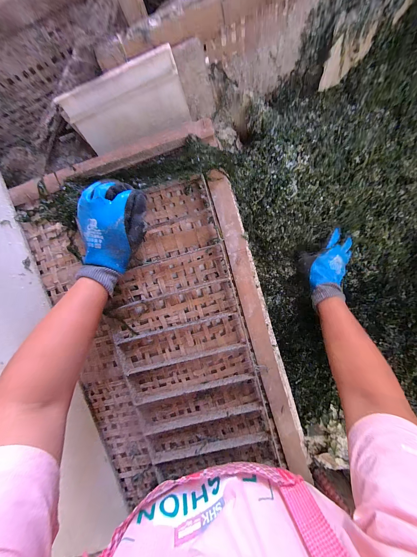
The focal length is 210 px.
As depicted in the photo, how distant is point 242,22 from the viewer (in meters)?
0.355

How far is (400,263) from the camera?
0.473m

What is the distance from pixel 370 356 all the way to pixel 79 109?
621mm

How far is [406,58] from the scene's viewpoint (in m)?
0.411

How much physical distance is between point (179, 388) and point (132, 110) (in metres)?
0.517

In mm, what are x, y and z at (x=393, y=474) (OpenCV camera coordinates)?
(167, 176, 188)

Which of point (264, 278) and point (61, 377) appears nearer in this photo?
point (61, 377)

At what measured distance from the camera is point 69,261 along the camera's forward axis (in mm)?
398

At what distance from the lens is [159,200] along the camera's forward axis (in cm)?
37.5

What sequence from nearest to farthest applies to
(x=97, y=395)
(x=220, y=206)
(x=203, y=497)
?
1. (x=203, y=497)
2. (x=220, y=206)
3. (x=97, y=395)

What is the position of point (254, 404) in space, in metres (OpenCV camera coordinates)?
(0.084, 0.230, 0.384)

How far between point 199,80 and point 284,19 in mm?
188

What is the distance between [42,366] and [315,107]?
644 mm

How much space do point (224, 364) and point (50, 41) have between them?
685mm

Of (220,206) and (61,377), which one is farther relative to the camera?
(220,206)

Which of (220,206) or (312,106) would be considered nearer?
(220,206)

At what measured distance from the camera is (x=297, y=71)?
44.6 cm

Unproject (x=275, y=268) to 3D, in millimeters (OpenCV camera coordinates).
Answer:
(162, -25, 502)

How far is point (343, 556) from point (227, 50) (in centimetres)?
66.6

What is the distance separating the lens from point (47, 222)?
0.399 meters

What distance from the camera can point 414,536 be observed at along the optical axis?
0.144 m

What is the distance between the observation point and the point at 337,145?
16.45 inches

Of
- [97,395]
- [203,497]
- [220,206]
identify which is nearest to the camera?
[203,497]
